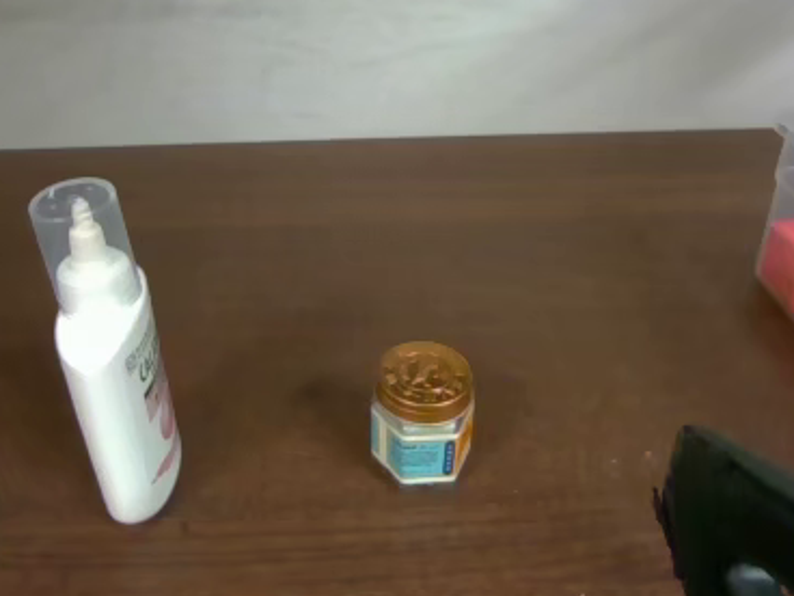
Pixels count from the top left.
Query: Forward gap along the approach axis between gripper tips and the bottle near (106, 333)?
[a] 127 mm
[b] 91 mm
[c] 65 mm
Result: a
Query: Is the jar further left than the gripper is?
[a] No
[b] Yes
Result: a
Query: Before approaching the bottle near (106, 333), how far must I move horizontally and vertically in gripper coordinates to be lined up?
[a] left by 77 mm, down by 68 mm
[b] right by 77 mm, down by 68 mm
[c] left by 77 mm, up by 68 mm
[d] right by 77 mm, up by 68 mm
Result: a
